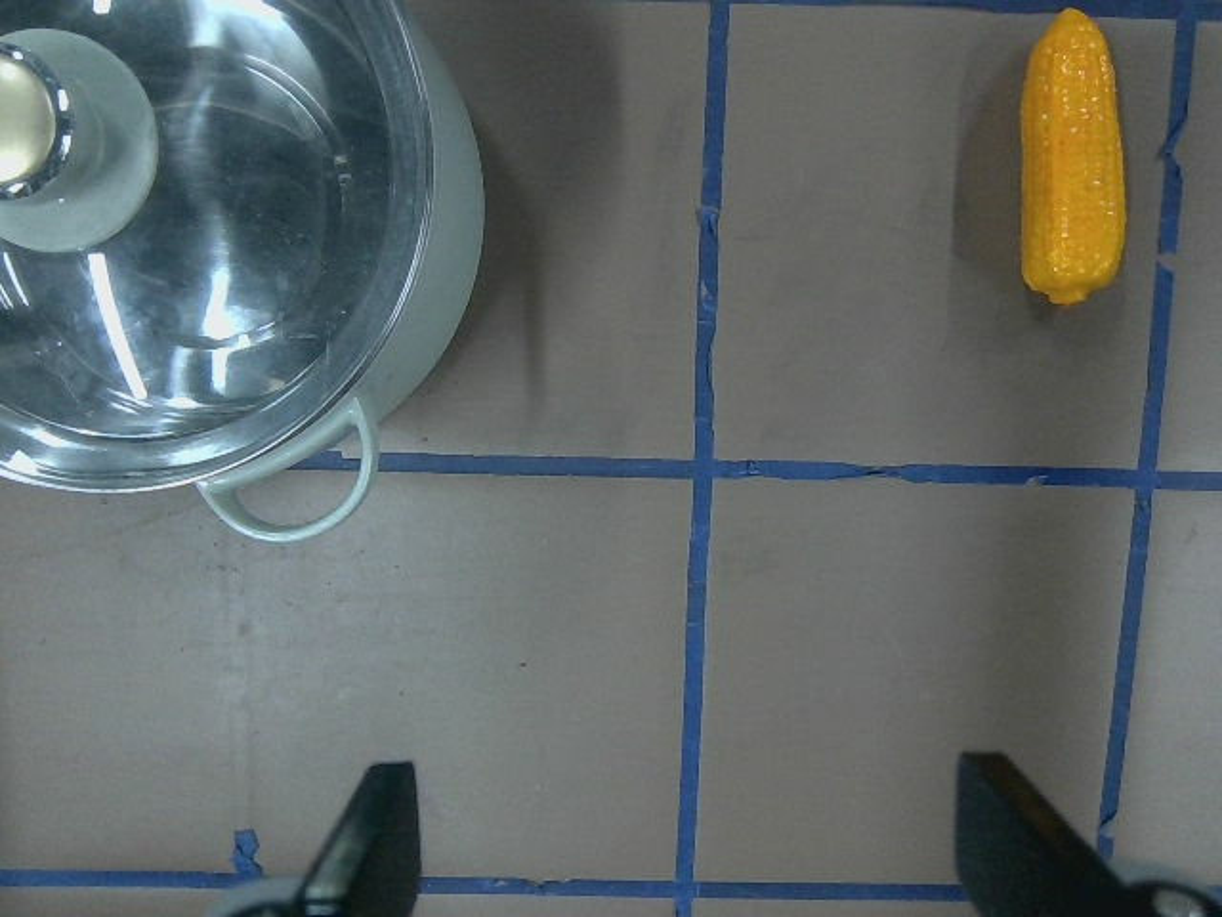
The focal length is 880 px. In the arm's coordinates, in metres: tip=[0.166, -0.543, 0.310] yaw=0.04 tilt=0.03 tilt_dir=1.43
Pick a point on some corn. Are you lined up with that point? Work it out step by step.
Corn: at (1072, 123)
Going straight down, the gripper lands at: (637, 531)
Error right in the picture ≈ 0.206 m
Error up in the picture ≈ 0.197 m
Picture right, in the arm's axes = (cos(yaw), sin(yaw)) = (cos(0.04), sin(0.04)) = (0.999, 0.040)
Picture up, in the arm's axes = (-sin(yaw), cos(yaw)) = (-0.040, 0.999)
Move = error right × picture right + error up × picture up = 0.206 × (0.999, 0.040) + 0.197 × (-0.040, 0.999) = (0.198, 0.205) m
Target = tip + move = (0.166, -0.543) + (0.198, 0.205) = (0.364, -0.338) m
Length of the move = √(0.198² + 0.205²) = 0.285 m
Lined up (within 0.02 m)? 0.285 ≥ 0.02, so no
